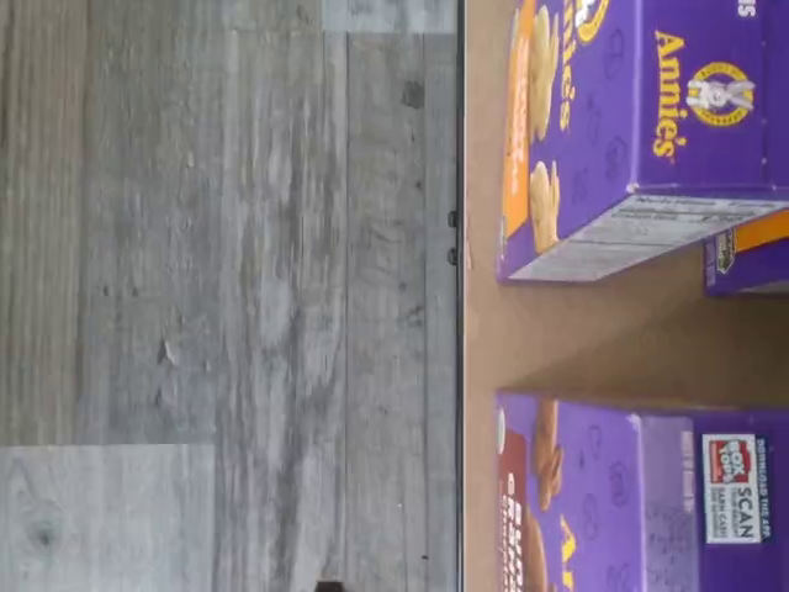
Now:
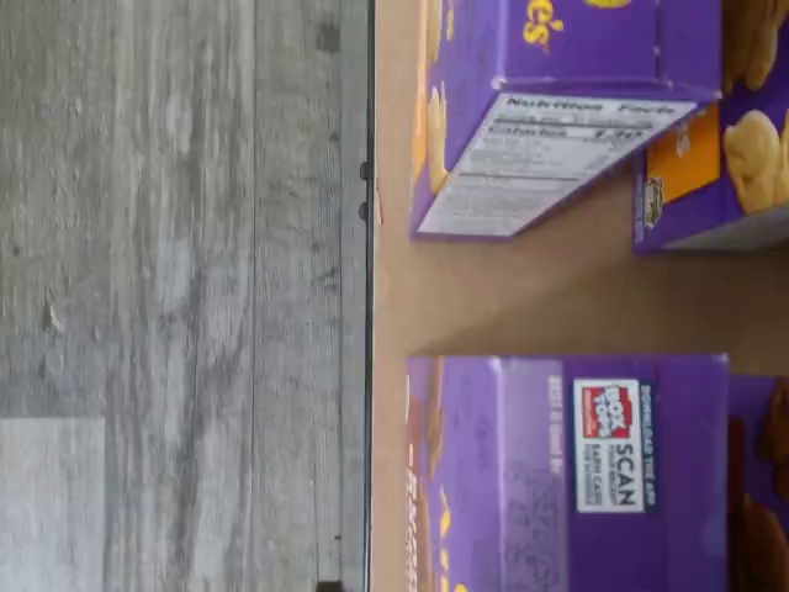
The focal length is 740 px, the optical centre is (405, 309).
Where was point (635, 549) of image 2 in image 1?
[754, 574]
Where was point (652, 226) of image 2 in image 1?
[725, 271]
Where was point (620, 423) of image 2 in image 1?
[741, 470]
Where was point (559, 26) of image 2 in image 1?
[682, 142]
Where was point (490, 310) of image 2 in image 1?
[572, 347]
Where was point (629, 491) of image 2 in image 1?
[748, 526]
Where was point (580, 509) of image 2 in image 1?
[709, 541]
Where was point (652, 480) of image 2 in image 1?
[767, 516]
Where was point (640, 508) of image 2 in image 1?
[758, 540]
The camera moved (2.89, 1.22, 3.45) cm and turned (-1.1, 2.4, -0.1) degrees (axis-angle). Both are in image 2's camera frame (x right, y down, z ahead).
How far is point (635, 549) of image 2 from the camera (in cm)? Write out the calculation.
Match in image 1: (754, 574)
Lens distortion: small
With the camera's turn undone = (754, 574) rotated by (1.1, -2.4, 0.1) degrees = (714, 554)
Shift in x = 714 - 635 = 79 px
Pixels from centre = 714 - 405 = 309 px
Depth = (focal length * move right - pixels from centre * move ahead) / shift = (740 * 2.89 - 309 * 3.45) / 79 = (2138.6 - 1066.05) / 79 = 1072.55 / 79 = 13.6 cm
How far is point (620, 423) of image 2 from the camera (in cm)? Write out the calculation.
Match in image 1: (741, 470)
Lens distortion: small
With the camera's turn undone = (741, 470) rotated by (1.1, -2.4, 0.1) degrees = (703, 453)
Shift in x = 703 - 620 = 83 px
Pixels from centre = 703 - 405 = 298 px
Depth = (focal length * move right - pixels from centre * move ahead) / shift = (740 * 2.89 - 298 * 3.45) / 83 = (2138.6 - 1028.1) / 83 = 1110.5 / 83 = 13.4 cm
